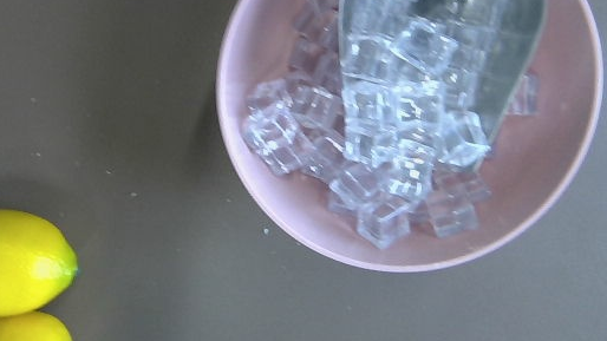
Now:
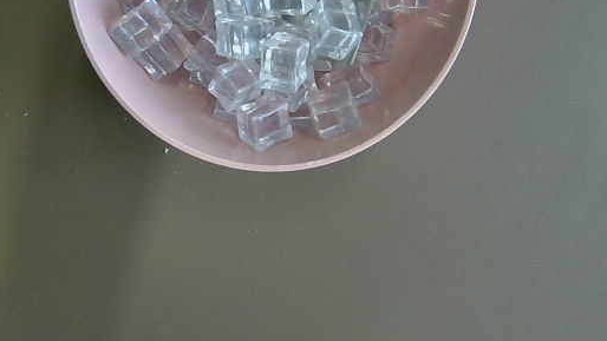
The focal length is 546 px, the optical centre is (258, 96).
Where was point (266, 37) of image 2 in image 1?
[394, 144]
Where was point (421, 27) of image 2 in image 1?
[529, 132]
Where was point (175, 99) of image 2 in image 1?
[294, 193]
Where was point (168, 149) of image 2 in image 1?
[269, 231]
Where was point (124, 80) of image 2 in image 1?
[258, 181]
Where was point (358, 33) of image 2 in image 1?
[485, 146]
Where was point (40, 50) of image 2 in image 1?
[151, 134]
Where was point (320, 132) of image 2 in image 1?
[436, 229]
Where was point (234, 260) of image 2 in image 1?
[327, 338]
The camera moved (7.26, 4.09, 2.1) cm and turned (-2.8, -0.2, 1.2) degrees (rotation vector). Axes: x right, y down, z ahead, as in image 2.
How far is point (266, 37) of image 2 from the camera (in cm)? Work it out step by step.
Same point in image 1: (394, 144)
Lens distortion: small
Corrected for the turn = (394, 144) rotated by (2.8, 0.2, -1.2) degrees = (396, 114)
Parallax in x = 396 - 266 = 130 px
Pixels from centre = 396 - 258 = 138 px
Depth = (focal length · move right - pixels from centre · move ahead) / parallax = (546 · 7.26 - 138 · 2.1) / 130 = (3963.96 - 289.8) / 130 = 3674.16 / 130 = 28.3 cm
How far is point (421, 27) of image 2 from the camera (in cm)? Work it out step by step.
Same point in image 1: (529, 132)
Lens distortion: small
Corrected for the turn = (529, 132) rotated by (2.8, 0.2, -1.2) degrees = (531, 100)
Parallax in x = 531 - 421 = 110 px
Pixels from centre = 531 - 258 = 273 px
Depth = (focal length · move right - pixels from centre · move ahead) / parallax = (546 · 7.26 - 273 · 2.1) / 110 = (3963.96 - 573.3) / 110 = 3390.66 / 110 = 30.8 cm
